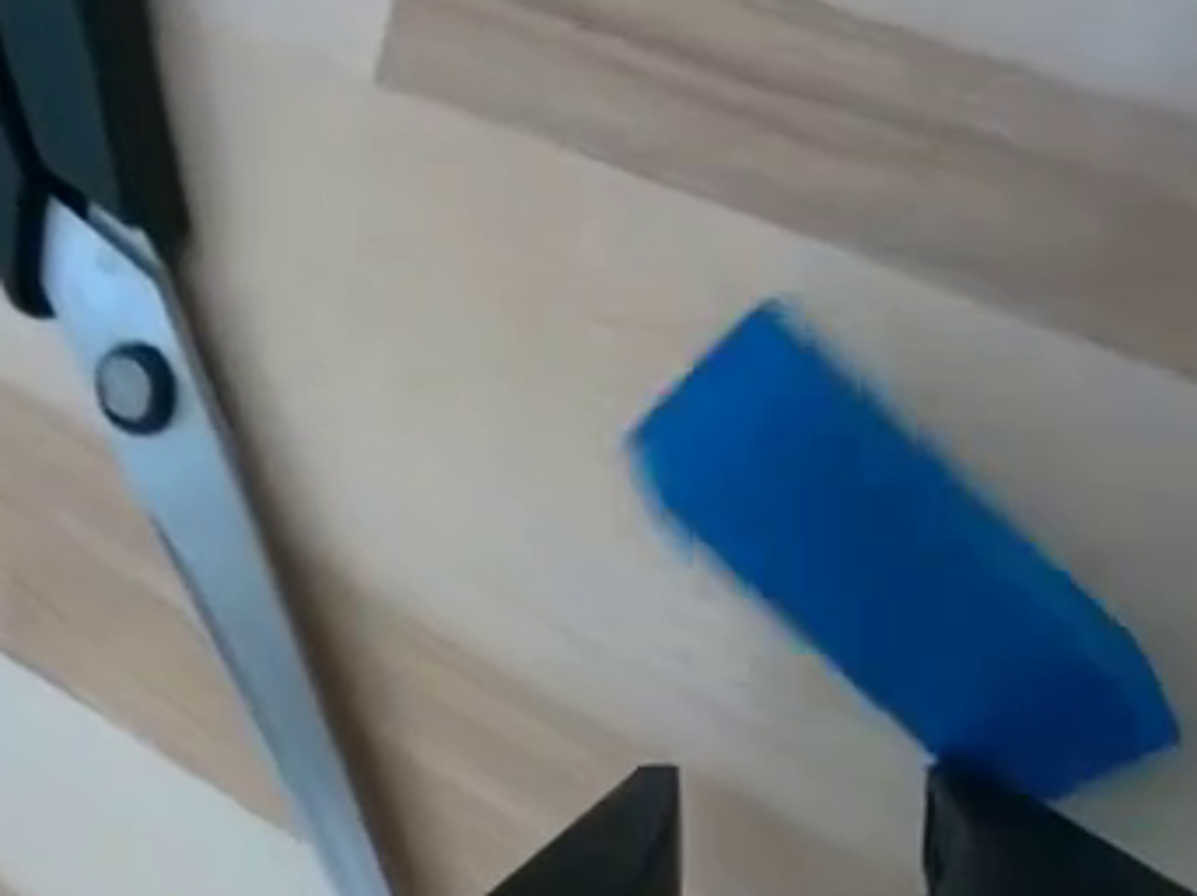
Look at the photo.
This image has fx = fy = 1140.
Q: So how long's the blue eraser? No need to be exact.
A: 2 inches
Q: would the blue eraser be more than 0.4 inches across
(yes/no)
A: yes
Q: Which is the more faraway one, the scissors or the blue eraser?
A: the scissors
